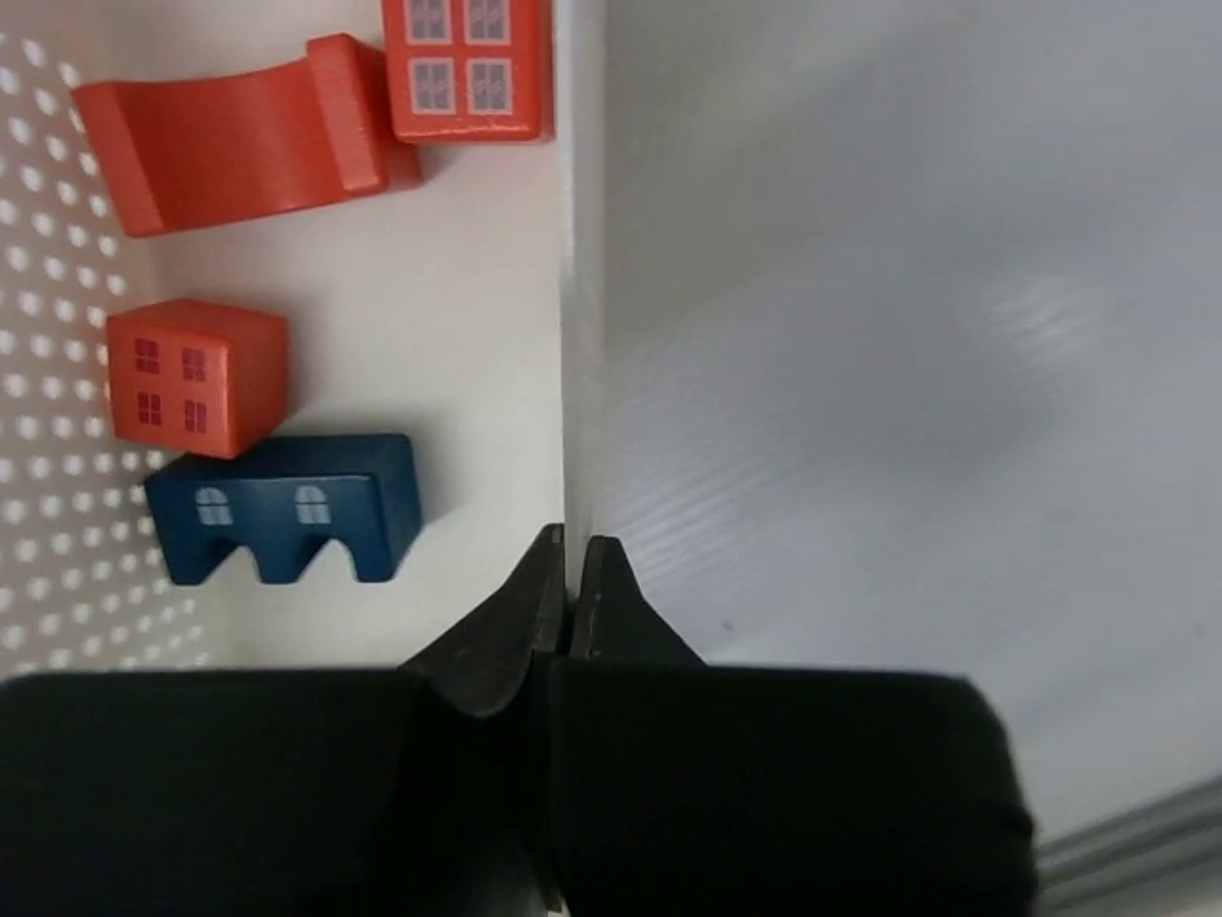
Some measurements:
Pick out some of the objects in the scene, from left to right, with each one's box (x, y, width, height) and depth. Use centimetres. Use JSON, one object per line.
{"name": "red curved toy block", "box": [73, 34, 349, 203], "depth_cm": 16.1}
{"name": "orange toy block", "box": [107, 298, 181, 160], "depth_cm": 17.2}
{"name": "blue toy block", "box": [145, 434, 277, 151], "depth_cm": 18.0}
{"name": "orange toy block", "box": [382, 0, 172, 141], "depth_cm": 14.5}

